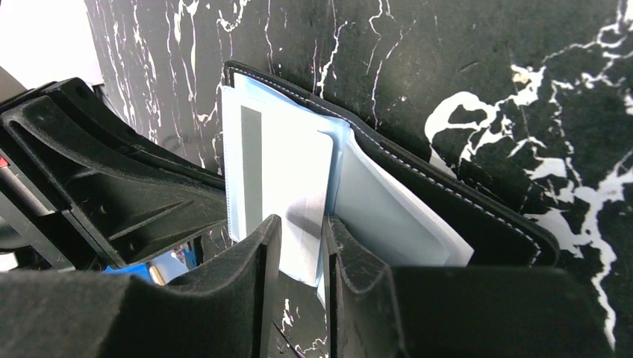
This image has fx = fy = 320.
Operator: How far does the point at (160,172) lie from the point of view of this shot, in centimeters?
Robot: 17.8
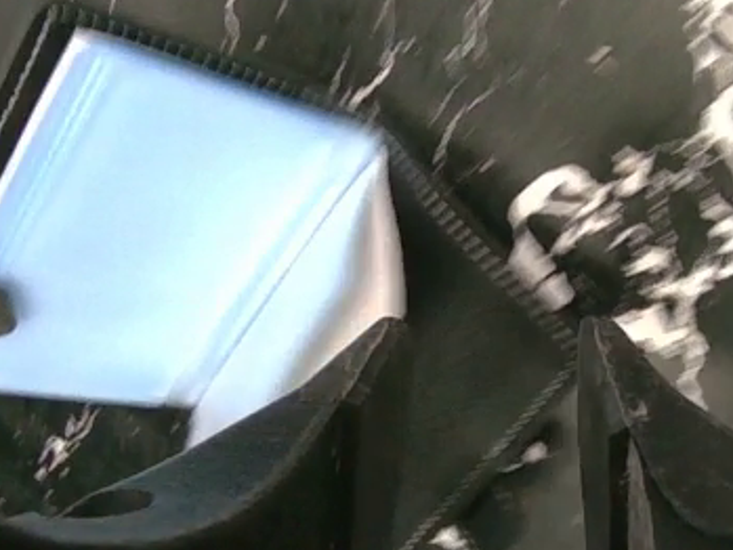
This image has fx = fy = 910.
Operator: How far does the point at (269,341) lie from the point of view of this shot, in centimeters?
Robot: 25.5
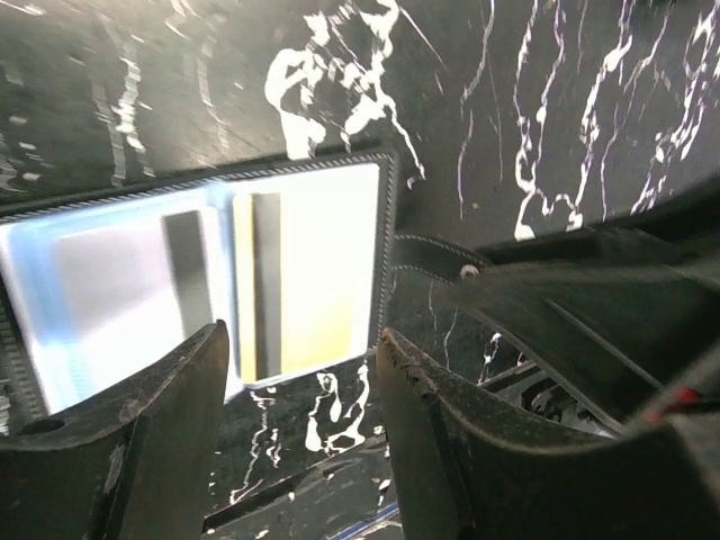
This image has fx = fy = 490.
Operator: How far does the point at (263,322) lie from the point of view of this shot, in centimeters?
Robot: 19.8
